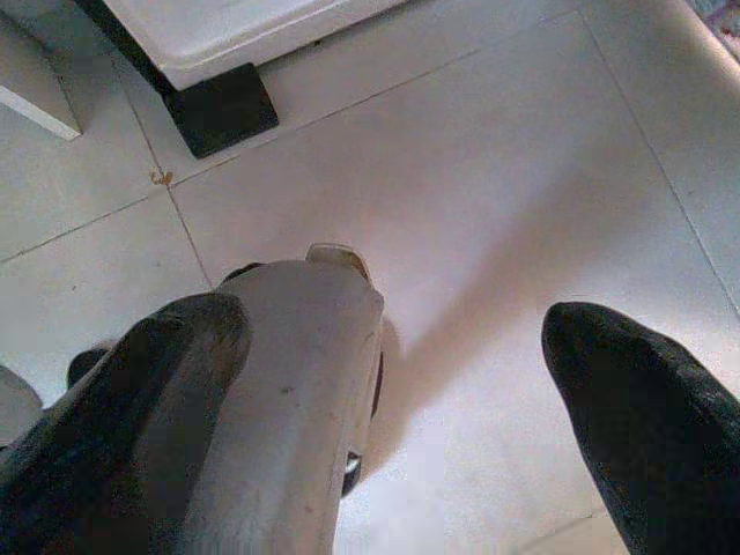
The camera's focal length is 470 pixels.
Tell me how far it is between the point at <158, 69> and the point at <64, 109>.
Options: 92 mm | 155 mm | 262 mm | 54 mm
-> 155 mm
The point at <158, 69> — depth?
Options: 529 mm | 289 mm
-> 529 mm
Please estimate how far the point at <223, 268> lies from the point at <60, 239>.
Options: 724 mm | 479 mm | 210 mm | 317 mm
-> 210 mm
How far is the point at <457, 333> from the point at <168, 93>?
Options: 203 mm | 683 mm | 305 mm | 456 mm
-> 456 mm
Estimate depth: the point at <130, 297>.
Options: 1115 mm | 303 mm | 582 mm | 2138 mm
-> 582 mm
